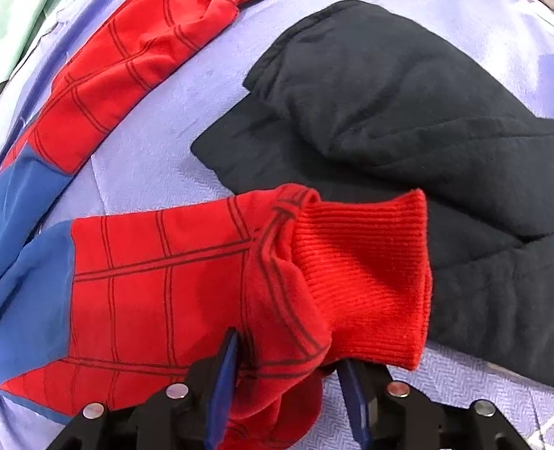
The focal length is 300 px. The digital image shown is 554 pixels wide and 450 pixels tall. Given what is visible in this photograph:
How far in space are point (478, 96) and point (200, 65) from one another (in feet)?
0.572

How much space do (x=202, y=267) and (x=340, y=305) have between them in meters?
0.073

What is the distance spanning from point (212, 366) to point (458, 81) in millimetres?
157

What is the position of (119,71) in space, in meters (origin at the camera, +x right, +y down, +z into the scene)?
(-0.115, -0.116, 0.173)

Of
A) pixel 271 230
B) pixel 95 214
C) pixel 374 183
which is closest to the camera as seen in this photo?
pixel 271 230

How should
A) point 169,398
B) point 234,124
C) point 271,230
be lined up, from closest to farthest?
point 169,398 < point 271,230 < point 234,124

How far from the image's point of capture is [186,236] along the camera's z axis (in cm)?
14.0

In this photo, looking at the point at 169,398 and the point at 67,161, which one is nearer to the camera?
the point at 169,398

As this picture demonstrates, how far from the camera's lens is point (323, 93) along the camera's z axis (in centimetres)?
12.4

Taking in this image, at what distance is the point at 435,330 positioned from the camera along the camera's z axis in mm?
103

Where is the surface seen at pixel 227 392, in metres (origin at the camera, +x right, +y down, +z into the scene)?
(-0.016, 0.053, 0.082)

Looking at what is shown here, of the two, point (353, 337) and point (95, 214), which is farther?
point (95, 214)

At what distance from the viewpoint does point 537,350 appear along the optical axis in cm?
8.1

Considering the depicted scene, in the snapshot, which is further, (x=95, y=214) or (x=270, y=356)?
(x=95, y=214)

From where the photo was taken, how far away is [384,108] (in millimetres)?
117

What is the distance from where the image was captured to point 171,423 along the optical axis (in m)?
0.058

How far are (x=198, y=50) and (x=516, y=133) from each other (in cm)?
21.0

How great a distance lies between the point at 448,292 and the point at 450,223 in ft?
0.093

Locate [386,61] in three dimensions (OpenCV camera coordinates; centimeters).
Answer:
(4.9, -7.9, 11.7)

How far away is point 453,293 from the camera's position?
0.101 m

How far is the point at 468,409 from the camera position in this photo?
5.9 cm

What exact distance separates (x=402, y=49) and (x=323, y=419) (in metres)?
0.176

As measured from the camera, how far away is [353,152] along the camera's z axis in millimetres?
121
